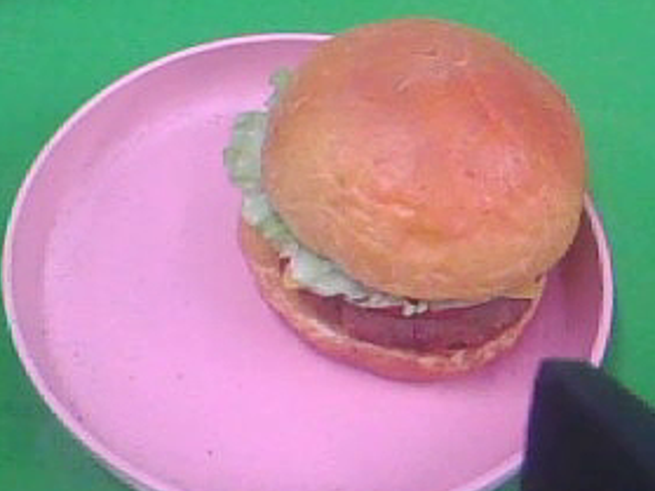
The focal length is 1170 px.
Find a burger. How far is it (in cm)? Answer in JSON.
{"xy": [409, 167], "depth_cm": 34.6}
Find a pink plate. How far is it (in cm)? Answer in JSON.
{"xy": [149, 344], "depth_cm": 41.5}
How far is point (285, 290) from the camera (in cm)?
39.1
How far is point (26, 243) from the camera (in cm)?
42.6
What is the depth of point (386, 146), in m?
0.35
